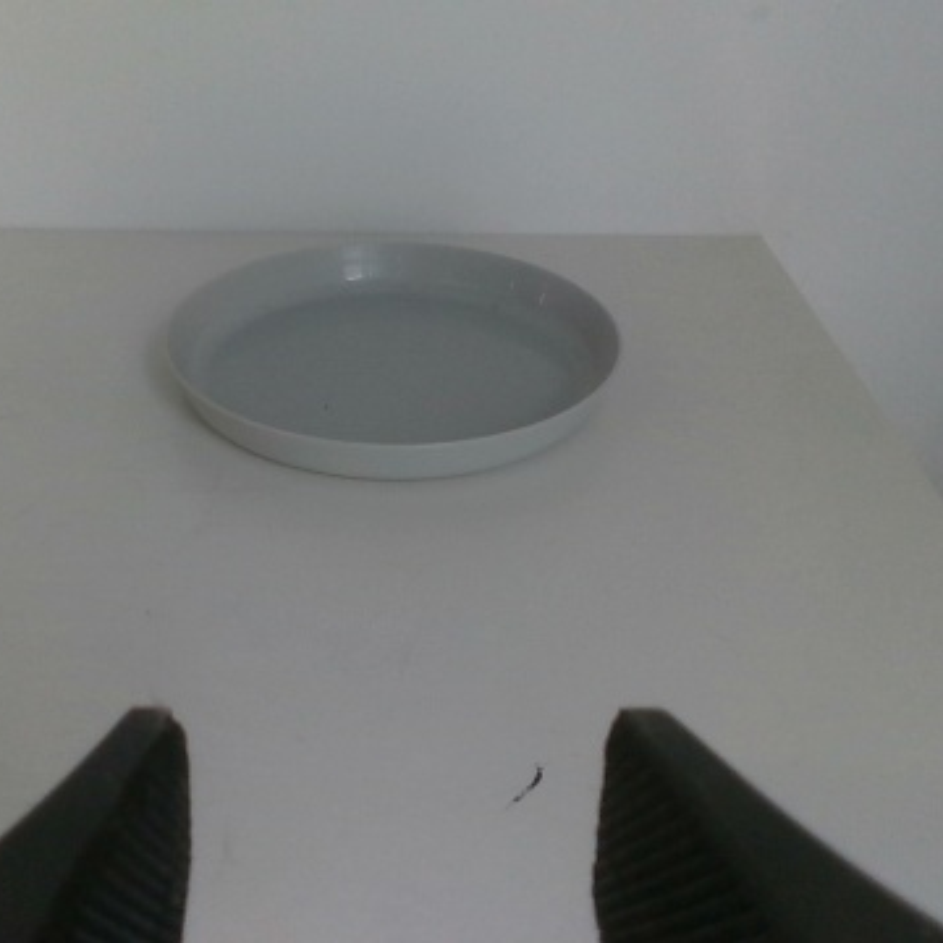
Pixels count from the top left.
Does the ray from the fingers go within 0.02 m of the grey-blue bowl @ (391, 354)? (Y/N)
N

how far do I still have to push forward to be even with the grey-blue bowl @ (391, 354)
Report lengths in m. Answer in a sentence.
In the gripper's forward direction, the gap from the tips to the grey-blue bowl @ (391, 354) measures 0.400 m.

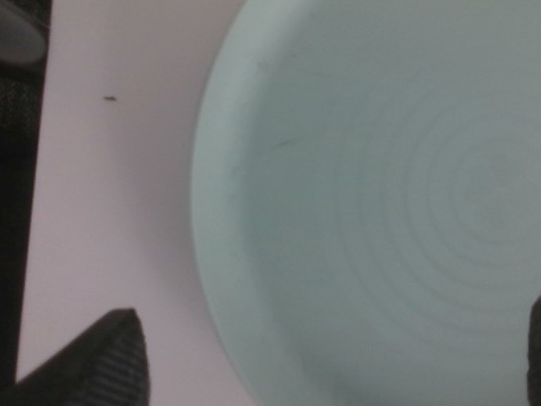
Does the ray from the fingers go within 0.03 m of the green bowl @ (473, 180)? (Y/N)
N

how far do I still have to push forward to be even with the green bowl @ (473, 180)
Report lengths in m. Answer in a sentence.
In the gripper's forward direction, the gap from the tips to the green bowl @ (473, 180) measures 0.080 m.

